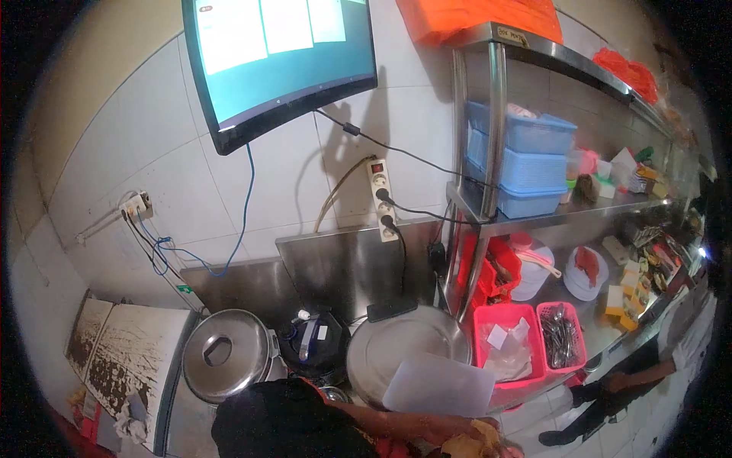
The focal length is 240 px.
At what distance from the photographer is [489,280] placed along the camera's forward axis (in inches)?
26.84

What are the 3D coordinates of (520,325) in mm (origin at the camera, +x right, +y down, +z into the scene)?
(583, 328, 703)

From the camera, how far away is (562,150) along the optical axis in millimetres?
395

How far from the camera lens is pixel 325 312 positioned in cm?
91.0

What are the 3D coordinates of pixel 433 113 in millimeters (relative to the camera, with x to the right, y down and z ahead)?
(192, -359, 586)

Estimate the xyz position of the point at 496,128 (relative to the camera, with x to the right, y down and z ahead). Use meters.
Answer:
(0.268, -0.226, 0.393)

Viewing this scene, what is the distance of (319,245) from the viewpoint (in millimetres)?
1102

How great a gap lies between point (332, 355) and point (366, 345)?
239mm

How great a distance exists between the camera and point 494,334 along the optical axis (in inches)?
27.70

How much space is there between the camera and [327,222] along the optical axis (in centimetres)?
81.0

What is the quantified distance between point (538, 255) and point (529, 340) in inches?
12.59

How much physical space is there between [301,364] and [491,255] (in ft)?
2.848

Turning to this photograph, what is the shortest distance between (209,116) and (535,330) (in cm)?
95.0

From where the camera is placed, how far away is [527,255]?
0.757 metres

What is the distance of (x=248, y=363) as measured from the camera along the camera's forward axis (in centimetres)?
71.9

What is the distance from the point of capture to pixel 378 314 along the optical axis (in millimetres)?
746
